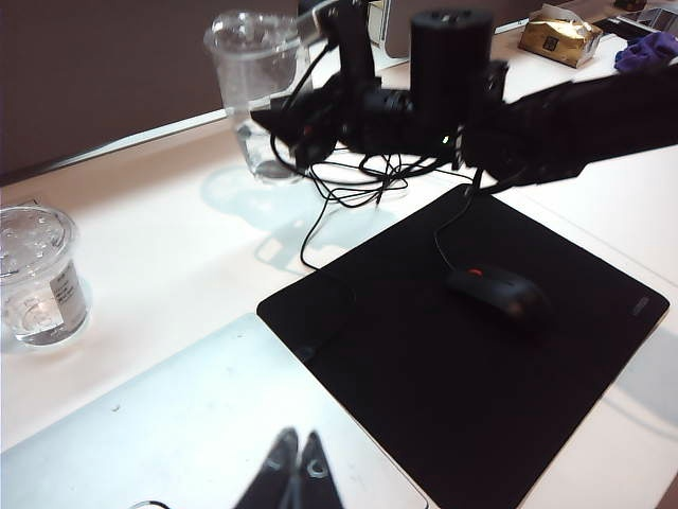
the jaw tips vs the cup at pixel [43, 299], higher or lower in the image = lower
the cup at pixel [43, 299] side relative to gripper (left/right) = left
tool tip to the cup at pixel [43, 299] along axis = 26.0 centimetres
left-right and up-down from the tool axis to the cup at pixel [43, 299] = left 24.1 centimetres / down 14.3 centimetres
